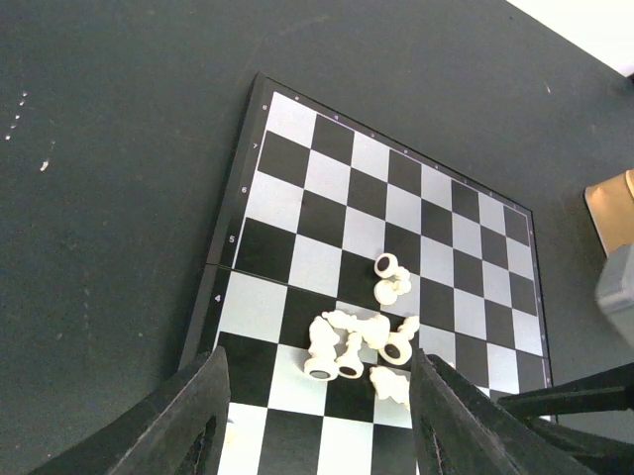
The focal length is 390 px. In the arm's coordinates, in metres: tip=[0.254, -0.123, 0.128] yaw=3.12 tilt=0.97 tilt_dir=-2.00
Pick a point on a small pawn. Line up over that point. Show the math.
Small pawn: pixel (351, 366)
Going straight down, the gripper lands at: (201, 390)
Gap right in the image: about 0.069 m
Gap up in the image: about 0.012 m
Image right, in the arm's axes = (cos(yaw), sin(yaw)) = (cos(3.12), sin(3.12)) = (-1.000, 0.022)
Image up, in the arm's axes = (-sin(yaw), cos(yaw)) = (-0.022, -1.000)
Move = gap right * image right + gap up * image up = 0.069 * (-1.000, 0.022) + 0.012 * (-0.022, -1.000) = (-0.069, -0.010) m
Target = tip + move = (0.254, -0.123) + (-0.069, -0.010) = (0.185, -0.133) m
Length of the move = sqrt((-0.069)^2 + (-0.010)^2) = 0.070 m
Lined up before the move (within 0.02 m)? 0.070 >= 0.02, so no
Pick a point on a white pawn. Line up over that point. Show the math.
White pawn: pixel (322, 368)
Going straight down, the gripper lands at: (201, 390)
Gap right in the image: about 0.051 m
Gap up in the image: about 0.011 m
Image right, in the arm's axes = (cos(yaw), sin(yaw)) = (cos(3.12), sin(3.12)) = (-1.000, 0.022)
Image up, in the arm's axes = (-sin(yaw), cos(yaw)) = (-0.022, -1.000)
Move = gap right * image right + gap up * image up = 0.051 * (-1.000, 0.022) + 0.011 * (-0.022, -1.000) = (-0.051, -0.010) m
Target = tip + move = (0.254, -0.123) + (-0.051, -0.010) = (0.203, -0.133) m
Length of the move = sqrt((-0.051)^2 + (-0.010)^2) = 0.052 m
Lined up before the move (within 0.02 m)? 0.052 >= 0.02, so no
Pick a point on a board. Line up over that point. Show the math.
Board: pixel (324, 195)
Going straight down, the gripper lands at: (201, 390)
Gap right in the image: about 0.058 m
Gap up in the image: about 0.118 m
Image right, in the arm's axes = (cos(yaw), sin(yaw)) = (cos(3.12), sin(3.12)) = (-1.000, 0.022)
Image up, in the arm's axes = (-sin(yaw), cos(yaw)) = (-0.022, -1.000)
Move = gap right * image right + gap up * image up = 0.058 * (-1.000, 0.022) + 0.118 * (-0.022, -1.000) = (-0.061, -0.117) m
Target = tip + move = (0.254, -0.123) + (-0.061, -0.117) = (0.193, -0.240) m
Length of the move = sqrt((-0.061)^2 + (-0.117)^2) = 0.132 m
Lined up before the move (within 0.02 m)? 0.132 >= 0.02, so no
